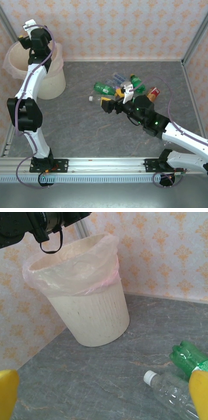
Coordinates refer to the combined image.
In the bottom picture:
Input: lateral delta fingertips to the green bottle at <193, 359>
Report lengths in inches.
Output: 7.4 in right
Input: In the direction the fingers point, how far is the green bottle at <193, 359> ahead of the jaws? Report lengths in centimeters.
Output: 20.9 cm
